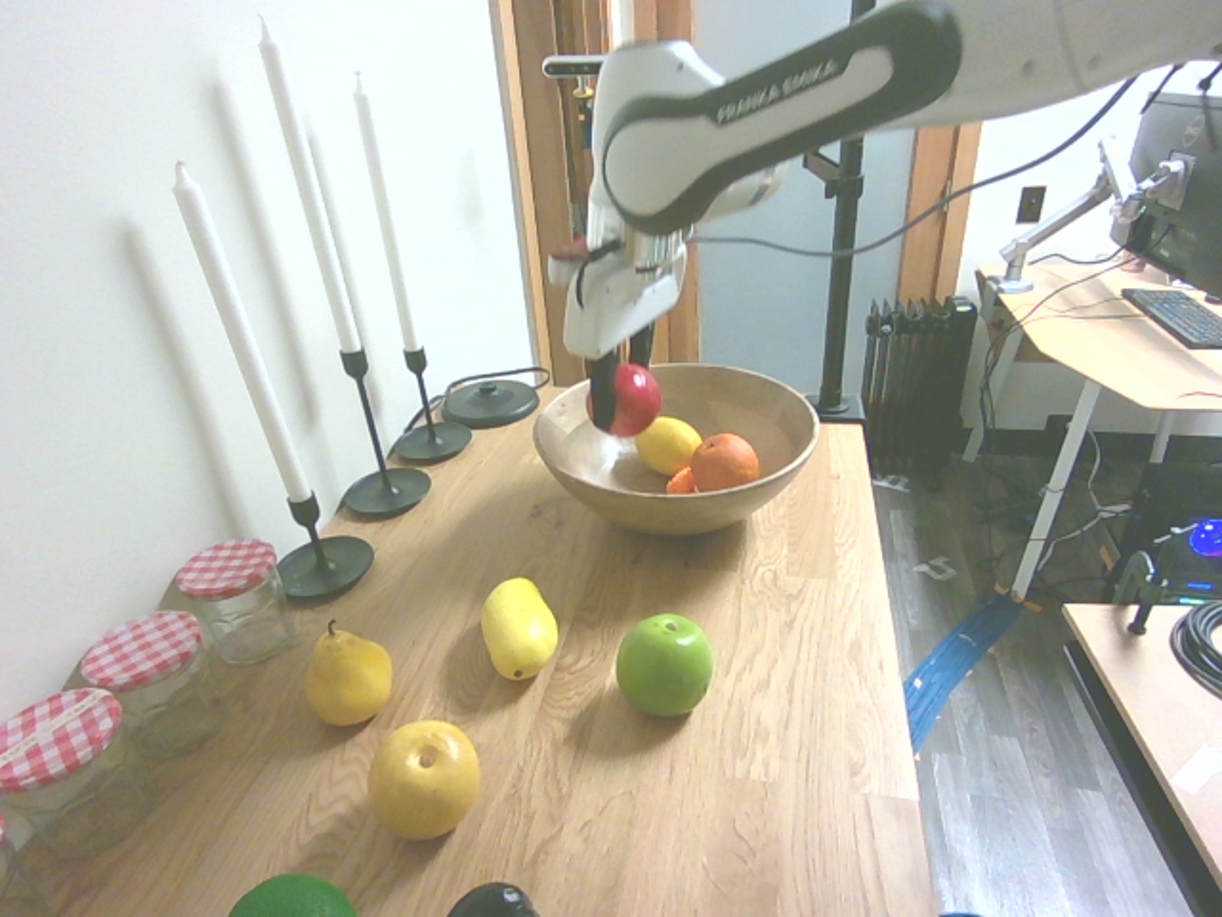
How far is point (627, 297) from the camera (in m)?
0.712
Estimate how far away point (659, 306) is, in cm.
78.2
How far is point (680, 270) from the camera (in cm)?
80.1
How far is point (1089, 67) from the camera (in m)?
0.438
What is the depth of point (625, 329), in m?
0.722
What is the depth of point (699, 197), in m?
0.535
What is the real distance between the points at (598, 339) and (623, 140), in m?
0.183
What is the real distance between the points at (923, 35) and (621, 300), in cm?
33.1
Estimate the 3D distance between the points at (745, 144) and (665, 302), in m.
0.295
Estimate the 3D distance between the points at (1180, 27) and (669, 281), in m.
0.453
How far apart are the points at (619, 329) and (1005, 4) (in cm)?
37.9
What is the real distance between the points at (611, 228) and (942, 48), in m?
0.309
